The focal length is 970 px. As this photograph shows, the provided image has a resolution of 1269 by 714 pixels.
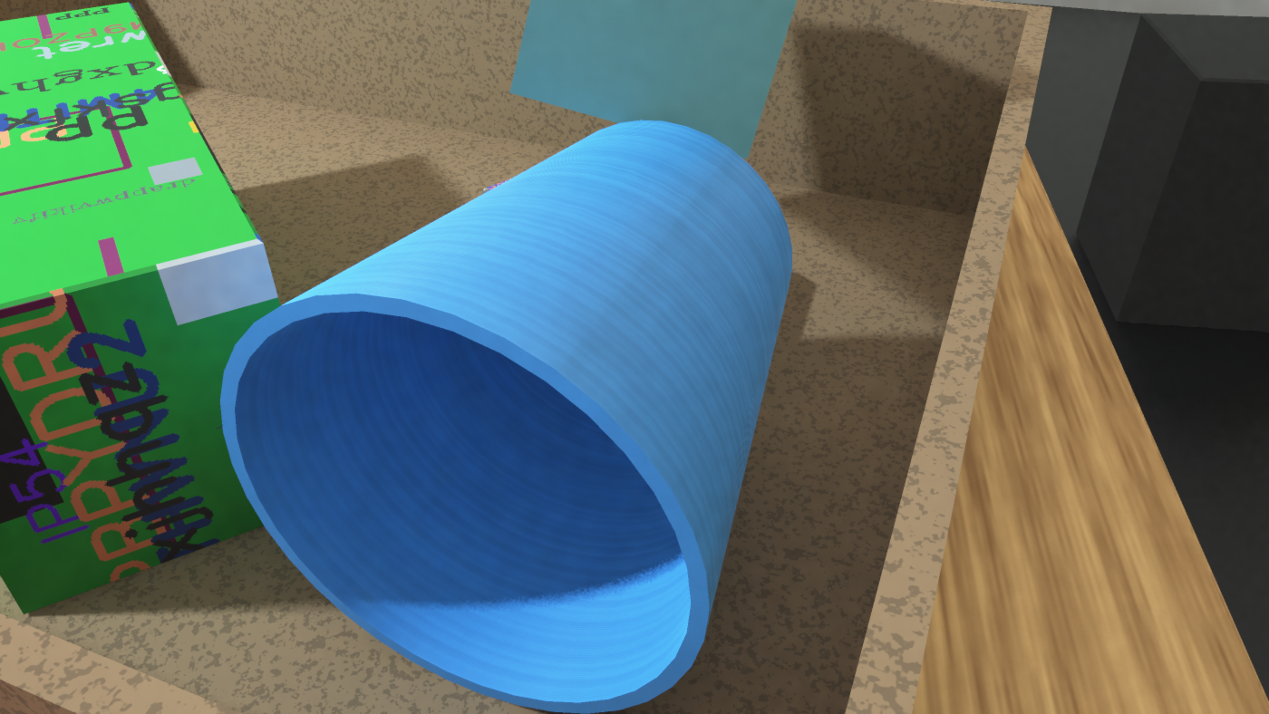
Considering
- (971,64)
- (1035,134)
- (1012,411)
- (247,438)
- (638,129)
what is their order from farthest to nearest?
1. (1035,134)
2. (971,64)
3. (1012,411)
4. (638,129)
5. (247,438)

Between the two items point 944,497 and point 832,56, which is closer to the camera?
point 944,497

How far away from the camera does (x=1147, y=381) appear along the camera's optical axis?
160.5 cm

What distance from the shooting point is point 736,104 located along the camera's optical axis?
0.223 metres

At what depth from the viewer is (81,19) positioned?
0.989 feet

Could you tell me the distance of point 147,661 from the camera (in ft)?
0.641

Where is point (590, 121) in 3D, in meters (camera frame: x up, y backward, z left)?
(0.093, -0.380, 0.017)

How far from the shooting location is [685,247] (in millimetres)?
174

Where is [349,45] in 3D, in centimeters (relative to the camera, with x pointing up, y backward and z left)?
(13.0, -40.4, 11.9)

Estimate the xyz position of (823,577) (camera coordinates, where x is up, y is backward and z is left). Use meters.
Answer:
(-0.048, -0.211, -0.041)

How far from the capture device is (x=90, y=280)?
17.7 centimetres

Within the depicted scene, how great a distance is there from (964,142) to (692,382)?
0.717 ft

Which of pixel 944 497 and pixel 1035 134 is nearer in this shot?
pixel 944 497

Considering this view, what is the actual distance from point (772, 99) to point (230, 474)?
8.90 inches

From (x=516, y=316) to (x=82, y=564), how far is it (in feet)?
0.434

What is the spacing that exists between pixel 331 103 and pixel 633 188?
0.289m

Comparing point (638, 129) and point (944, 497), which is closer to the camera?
point (944, 497)

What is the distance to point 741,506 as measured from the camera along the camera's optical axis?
0.751ft

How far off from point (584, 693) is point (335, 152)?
28.1 cm

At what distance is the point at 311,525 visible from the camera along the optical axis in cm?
18.9

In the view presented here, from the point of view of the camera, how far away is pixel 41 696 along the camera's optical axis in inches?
4.20

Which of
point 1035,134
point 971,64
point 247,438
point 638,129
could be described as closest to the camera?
point 247,438

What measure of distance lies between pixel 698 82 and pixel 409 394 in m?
0.096
